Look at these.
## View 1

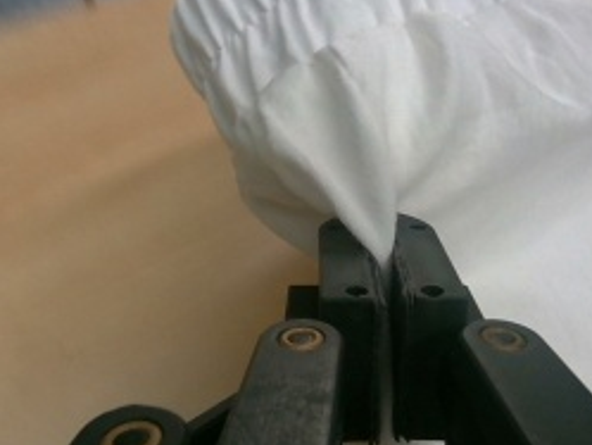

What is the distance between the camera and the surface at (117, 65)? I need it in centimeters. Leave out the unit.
28.2
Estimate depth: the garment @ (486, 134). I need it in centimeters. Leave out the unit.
13.7
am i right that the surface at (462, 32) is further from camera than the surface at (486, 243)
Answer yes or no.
no
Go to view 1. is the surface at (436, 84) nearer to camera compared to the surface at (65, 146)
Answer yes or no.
yes
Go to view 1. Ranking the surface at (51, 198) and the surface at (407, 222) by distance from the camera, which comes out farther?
surface at (51, 198)
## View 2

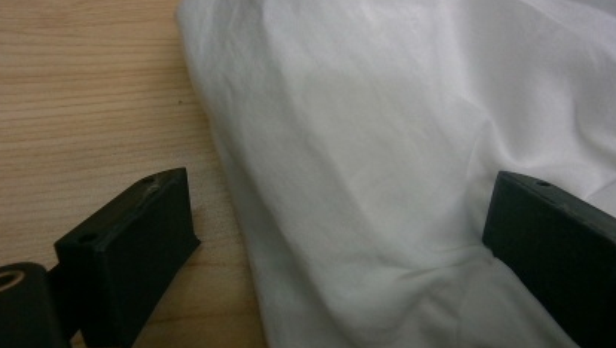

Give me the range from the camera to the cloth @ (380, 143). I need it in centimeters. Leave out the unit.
10.9
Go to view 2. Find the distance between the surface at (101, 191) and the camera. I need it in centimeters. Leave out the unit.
10.0
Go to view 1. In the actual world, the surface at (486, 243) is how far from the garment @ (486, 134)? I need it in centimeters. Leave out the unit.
3.7
